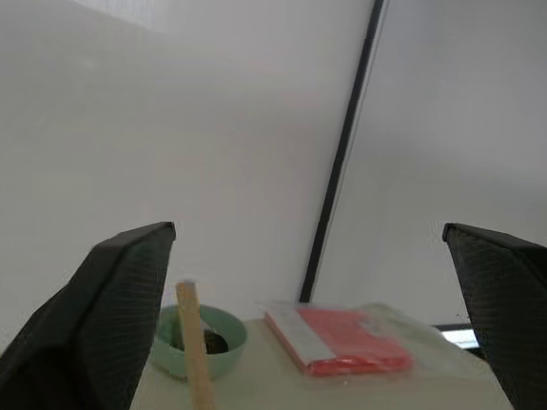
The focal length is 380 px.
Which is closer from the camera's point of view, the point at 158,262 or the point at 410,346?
the point at 158,262

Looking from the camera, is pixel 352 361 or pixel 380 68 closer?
pixel 352 361

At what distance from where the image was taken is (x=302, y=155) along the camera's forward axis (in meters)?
0.856

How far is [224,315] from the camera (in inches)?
22.29

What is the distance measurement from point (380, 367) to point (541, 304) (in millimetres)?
587

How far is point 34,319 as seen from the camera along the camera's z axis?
62 millimetres

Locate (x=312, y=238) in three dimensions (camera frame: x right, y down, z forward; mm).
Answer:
(99, 84, 950)

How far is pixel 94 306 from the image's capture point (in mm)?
62

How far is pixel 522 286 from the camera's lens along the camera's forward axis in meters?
0.071

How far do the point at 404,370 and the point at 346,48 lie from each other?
0.661 m

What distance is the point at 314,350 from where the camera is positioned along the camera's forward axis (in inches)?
22.67

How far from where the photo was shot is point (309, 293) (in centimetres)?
101.2

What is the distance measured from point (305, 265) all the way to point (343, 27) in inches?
22.55

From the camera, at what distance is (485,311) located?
0.083 meters

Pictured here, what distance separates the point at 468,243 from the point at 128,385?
0.270 feet

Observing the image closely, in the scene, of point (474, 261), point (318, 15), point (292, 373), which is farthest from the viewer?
point (318, 15)

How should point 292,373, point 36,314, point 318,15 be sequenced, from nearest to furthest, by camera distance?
1. point 36,314
2. point 292,373
3. point 318,15

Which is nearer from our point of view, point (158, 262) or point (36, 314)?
point (36, 314)

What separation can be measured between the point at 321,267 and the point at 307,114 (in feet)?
1.399

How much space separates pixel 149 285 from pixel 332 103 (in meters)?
0.824

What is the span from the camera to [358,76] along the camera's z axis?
2.810ft

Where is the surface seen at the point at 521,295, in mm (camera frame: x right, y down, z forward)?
(48, 17, 71)

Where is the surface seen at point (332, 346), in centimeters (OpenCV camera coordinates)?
(9.4, 22.7, 59.5)
